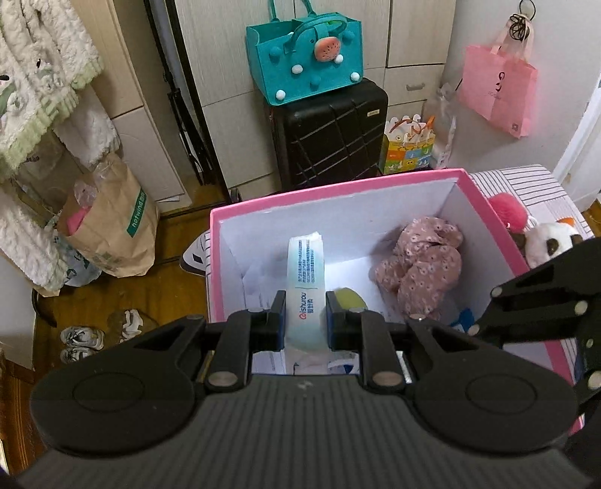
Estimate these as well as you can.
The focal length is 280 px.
Query: What's the distance from my viewpoint to the surface at [239, 290] (cm)?
Result: 22.6 cm.
Query: Farther one, the surface at [448, 272] or the surface at [349, 117]?
Result: The surface at [349, 117].
Query: How far away from the viewer does the surface at [465, 108] sit (cm)?
Result: 95.0 cm.
Query: Let me know the depth of the surface at [192, 166]. Answer in cm.
Result: 120.5 cm.
Query: Give me the depth of the surface at [381, 28]. Answer in cm.
Result: 75.5 cm.
